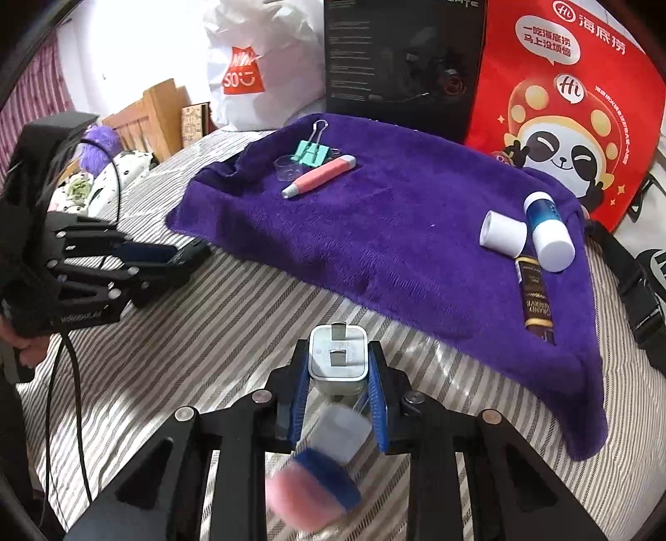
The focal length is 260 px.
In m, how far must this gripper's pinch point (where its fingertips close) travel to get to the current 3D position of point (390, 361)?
0.028

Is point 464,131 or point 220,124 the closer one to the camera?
point 464,131

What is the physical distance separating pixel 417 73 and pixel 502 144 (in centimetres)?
13.2

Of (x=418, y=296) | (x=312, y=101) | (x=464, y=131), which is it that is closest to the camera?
(x=418, y=296)

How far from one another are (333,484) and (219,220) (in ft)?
0.596

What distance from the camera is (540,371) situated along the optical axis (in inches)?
3.62

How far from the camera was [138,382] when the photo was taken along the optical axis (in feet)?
0.393

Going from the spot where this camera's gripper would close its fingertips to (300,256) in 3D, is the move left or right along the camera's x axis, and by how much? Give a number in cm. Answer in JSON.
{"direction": "left", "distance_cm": 2.3}

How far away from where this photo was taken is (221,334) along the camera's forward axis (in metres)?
0.143

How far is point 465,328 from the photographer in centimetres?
10.9

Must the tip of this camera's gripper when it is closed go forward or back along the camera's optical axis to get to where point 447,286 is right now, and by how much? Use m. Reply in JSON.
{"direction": "forward", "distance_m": 0.025}

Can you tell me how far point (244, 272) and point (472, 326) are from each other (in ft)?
0.485

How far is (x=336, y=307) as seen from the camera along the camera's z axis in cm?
15.2

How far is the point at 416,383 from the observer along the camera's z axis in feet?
0.401

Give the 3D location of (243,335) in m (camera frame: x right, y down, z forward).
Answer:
(-0.056, 0.032, 0.143)

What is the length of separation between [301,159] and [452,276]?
7.83 inches

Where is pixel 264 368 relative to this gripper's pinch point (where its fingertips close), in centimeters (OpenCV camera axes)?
(-4.2, 1.1, 0.2)

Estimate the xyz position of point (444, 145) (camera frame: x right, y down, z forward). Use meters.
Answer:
(0.115, -0.149, 0.231)

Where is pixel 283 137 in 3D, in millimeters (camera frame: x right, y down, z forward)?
(-62, -165, 253)

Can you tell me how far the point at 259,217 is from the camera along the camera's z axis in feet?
0.500

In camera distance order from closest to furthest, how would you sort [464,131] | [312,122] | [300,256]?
[300,256] → [464,131] → [312,122]

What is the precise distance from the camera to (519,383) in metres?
0.114

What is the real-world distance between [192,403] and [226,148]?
0.355 metres

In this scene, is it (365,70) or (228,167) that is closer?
(228,167)

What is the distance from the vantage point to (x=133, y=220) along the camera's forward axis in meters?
0.233

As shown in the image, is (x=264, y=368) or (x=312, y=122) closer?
(x=264, y=368)

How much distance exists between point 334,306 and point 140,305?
150 millimetres
